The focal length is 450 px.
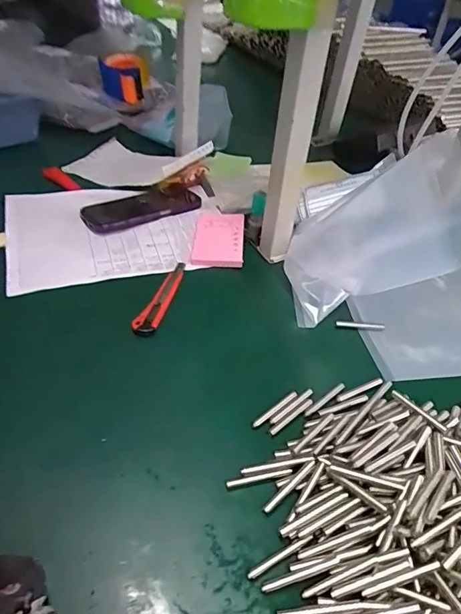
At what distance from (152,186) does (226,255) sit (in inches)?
7.44

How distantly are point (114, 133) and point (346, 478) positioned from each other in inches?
31.11

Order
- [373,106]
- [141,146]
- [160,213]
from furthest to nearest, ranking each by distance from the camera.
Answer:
1. [373,106]
2. [141,146]
3. [160,213]

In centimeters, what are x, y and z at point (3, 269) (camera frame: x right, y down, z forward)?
(-28.1, -4.7, 55.7)

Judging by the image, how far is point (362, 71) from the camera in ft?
3.61

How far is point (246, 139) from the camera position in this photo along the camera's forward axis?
0.85 m

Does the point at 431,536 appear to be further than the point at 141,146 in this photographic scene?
No

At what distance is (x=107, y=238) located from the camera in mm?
613

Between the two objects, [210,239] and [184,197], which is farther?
[184,197]

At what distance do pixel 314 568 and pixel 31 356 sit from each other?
0.41 meters

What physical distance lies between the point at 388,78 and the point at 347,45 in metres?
0.25

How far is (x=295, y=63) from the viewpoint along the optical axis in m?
0.47

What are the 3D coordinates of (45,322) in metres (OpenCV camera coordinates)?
(-0.219, 0.019, 0.532)

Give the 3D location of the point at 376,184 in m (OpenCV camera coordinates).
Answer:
(0.192, -0.161, 0.594)

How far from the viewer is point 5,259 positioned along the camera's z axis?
1.863 feet

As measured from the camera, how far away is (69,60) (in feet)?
3.60

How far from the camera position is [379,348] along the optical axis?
1.773ft

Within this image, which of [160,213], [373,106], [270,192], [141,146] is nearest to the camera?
[270,192]

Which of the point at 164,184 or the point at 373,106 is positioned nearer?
the point at 164,184

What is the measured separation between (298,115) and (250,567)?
0.44 m

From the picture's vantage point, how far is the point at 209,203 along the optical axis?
711 mm

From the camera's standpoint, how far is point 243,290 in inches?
23.09

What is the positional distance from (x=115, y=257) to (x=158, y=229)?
0.303ft
